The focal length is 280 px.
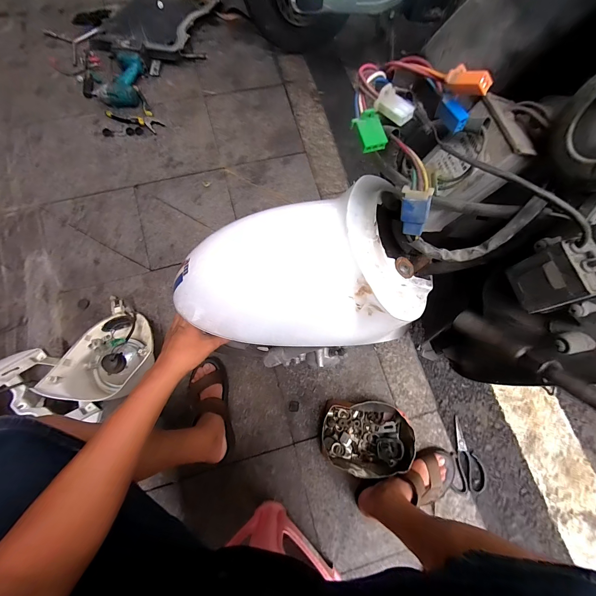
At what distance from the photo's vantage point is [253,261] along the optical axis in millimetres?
360

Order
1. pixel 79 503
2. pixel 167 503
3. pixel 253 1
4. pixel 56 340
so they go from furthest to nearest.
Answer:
1. pixel 253 1
2. pixel 56 340
3. pixel 167 503
4. pixel 79 503

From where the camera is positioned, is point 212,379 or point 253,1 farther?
point 253,1

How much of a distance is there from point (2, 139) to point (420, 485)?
1584 millimetres

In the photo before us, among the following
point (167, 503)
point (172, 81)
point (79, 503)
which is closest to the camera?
point (79, 503)

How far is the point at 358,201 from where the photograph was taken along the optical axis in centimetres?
32.7

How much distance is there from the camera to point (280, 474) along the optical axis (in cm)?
72.3

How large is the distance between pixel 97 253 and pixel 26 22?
1115 millimetres

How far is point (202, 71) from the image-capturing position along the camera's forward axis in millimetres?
1027

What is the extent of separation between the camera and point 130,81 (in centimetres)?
96.1

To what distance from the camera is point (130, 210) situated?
2.972ft

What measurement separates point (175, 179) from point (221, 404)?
2.419 ft

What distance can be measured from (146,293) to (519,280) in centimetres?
89.8

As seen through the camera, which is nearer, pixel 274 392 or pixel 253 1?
pixel 274 392

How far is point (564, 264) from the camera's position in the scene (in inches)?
7.14

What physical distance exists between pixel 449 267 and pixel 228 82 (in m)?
1.113

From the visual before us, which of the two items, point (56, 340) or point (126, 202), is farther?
point (126, 202)

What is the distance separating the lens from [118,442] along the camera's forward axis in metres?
0.331

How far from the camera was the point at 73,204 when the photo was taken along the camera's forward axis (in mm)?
899

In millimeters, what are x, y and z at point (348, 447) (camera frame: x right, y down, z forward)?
(132, 394, 739)

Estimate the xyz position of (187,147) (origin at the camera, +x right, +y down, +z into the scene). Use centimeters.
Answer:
(-38.0, -51.6, 96.0)

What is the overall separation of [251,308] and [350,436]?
1.779ft

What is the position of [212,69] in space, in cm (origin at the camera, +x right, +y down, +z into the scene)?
(-31.7, -84.1, 103.2)
